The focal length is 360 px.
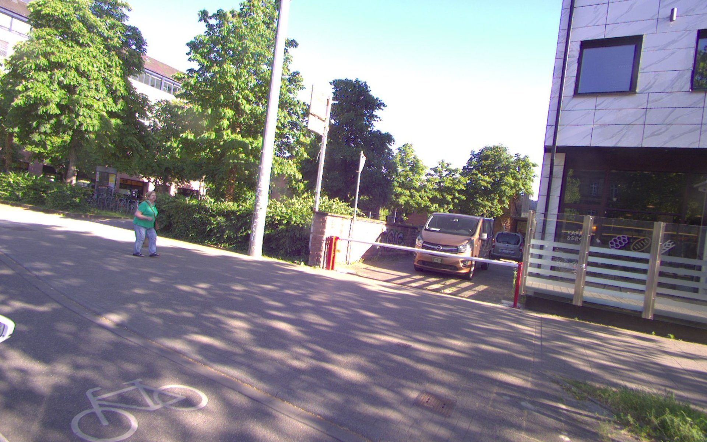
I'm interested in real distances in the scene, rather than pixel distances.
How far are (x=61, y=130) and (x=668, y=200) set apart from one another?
2559 centimetres

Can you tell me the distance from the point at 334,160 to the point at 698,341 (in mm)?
19722

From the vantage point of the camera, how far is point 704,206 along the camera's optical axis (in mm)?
10660

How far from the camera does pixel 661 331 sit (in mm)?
7025

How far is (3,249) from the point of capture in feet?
26.1

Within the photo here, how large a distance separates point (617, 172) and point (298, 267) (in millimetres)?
10455

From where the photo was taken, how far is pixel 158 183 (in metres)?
52.0

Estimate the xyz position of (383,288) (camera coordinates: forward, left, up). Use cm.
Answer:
(862, -68, -132)

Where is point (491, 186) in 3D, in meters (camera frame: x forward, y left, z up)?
(34.11, -12.83, 3.98)

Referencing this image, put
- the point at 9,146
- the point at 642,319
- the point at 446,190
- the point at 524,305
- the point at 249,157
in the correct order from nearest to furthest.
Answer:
the point at 642,319, the point at 524,305, the point at 249,157, the point at 9,146, the point at 446,190

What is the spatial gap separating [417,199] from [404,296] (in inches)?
985

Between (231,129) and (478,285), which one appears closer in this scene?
(478,285)

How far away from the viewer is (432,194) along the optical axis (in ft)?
112

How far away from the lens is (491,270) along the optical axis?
14362mm

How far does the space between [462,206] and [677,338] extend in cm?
3470

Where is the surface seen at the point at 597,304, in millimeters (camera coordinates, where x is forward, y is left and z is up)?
(7498, -5007, -1453)

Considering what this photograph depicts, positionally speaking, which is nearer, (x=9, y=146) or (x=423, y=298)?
(x=423, y=298)

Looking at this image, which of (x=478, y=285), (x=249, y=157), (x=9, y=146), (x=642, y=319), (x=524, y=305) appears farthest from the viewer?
(x=9, y=146)

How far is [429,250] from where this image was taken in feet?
30.7

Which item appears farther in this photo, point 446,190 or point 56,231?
point 446,190

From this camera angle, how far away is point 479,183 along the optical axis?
112ft

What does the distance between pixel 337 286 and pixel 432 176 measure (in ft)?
99.1

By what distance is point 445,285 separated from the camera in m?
10.1
